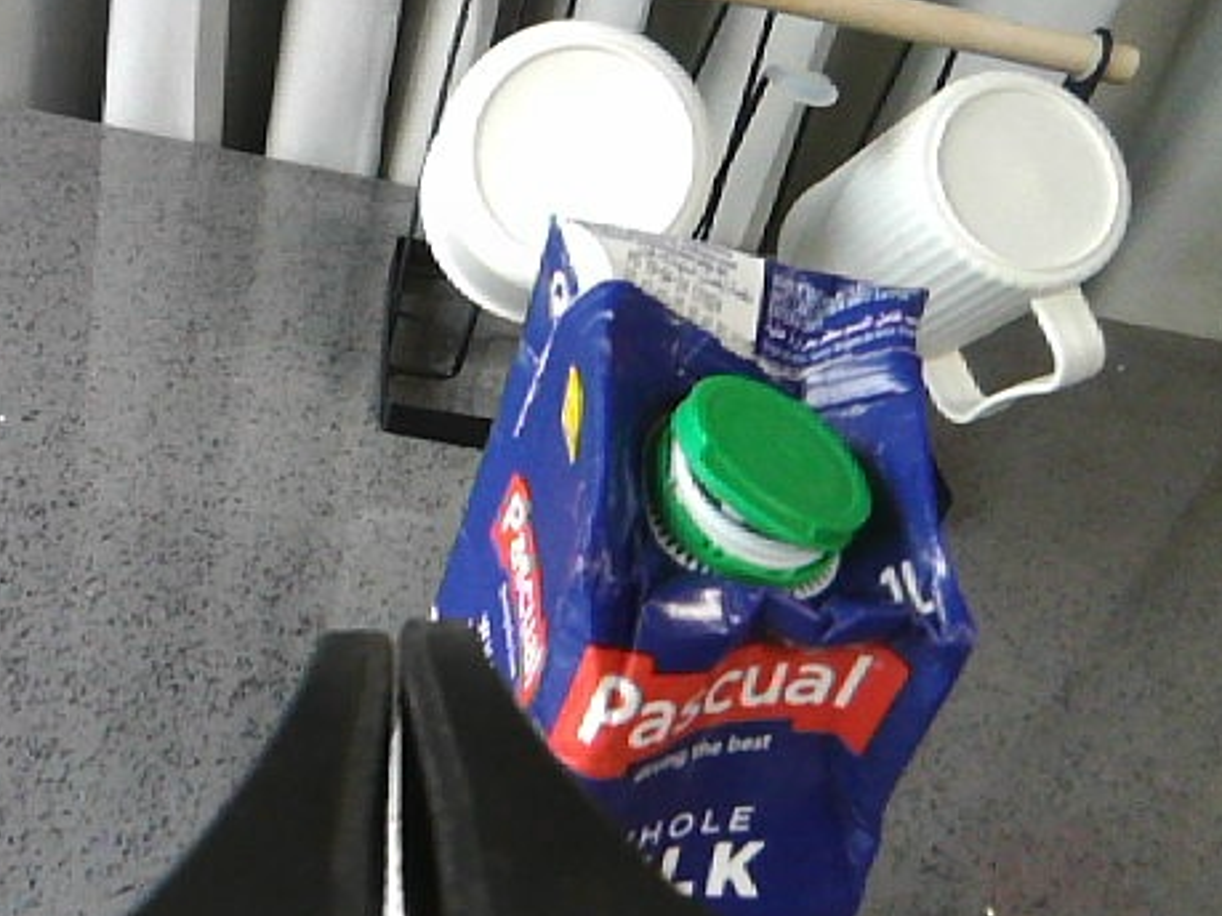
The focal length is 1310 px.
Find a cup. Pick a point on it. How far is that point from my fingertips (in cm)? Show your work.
Where the fingertips would meet: pixel (422, 756), depth ≈ 11.6 cm
Cup: pixel (991, 198), depth ≈ 41.4 cm
Forward = object depth - fingertip depth = 41.4 - 11.6 = 29.8 cm
Right of the fingertips ≈ 17.7 cm
Down from the fingertips ≈ -9.1 cm
Straight-line distance = √(forward² + right² + down²) = √(29.8² + 17.7² + (-9.1)²) = 35.8 cm
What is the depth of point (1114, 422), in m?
0.606
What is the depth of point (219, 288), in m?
0.554
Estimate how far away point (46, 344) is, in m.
0.499
